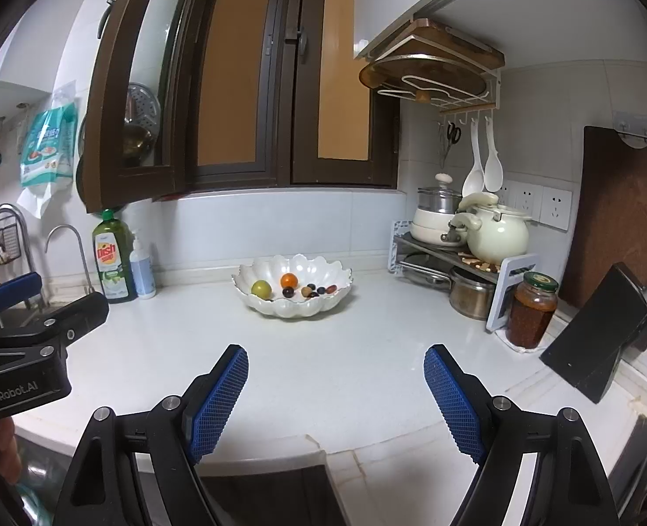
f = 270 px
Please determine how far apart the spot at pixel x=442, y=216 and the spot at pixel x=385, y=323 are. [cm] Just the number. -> 31.3
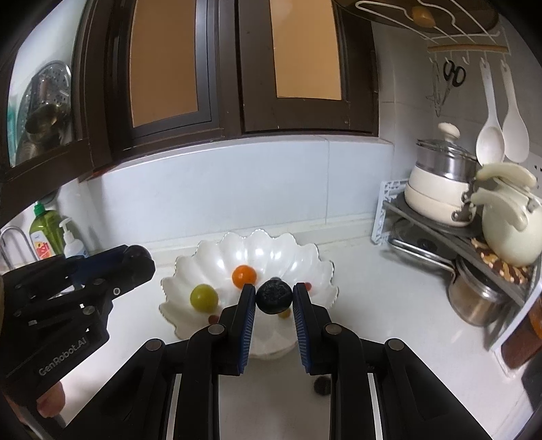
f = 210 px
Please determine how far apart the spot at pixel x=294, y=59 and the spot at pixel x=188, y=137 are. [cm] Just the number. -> 32.4
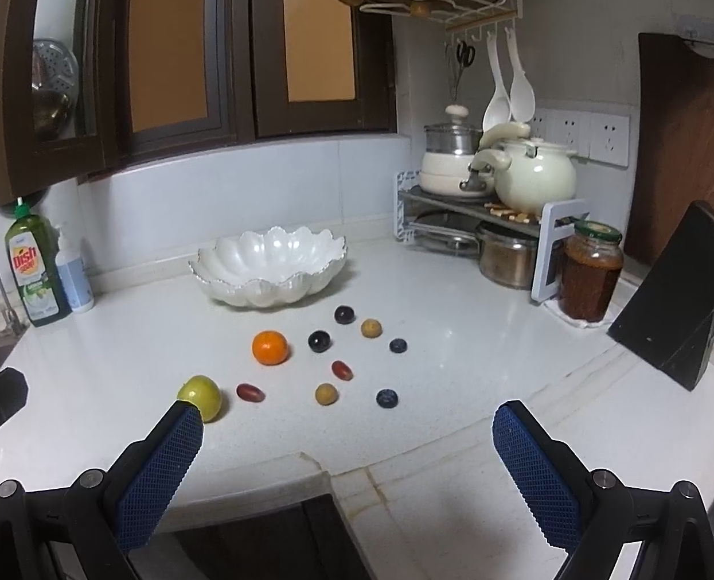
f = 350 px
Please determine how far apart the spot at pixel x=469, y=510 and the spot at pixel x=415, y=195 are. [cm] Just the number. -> 61.9
